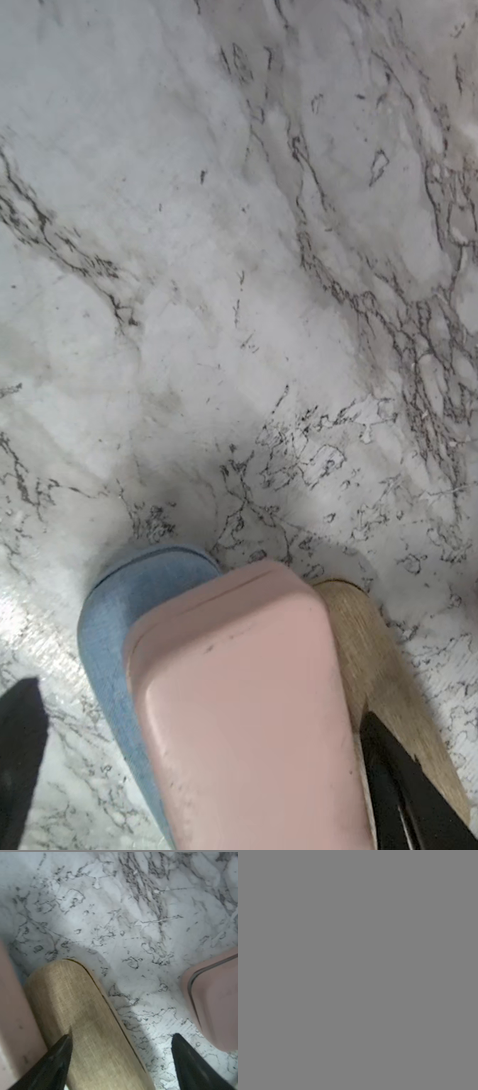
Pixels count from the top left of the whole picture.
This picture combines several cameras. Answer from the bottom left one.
Prompt: Up or down in my own frame, to aim at the tan case at column 80, row 1009?
Response: Looks like up.

Prompt: Relative to the gripper, how far over to the left or right is the tan case at column 80, row 1009?
Response: Looks like 33 millimetres to the left.

Prompt: How far does the tan case at column 80, row 1009 lie from the point of view of this shot?
Response: The depth is 102 millimetres.

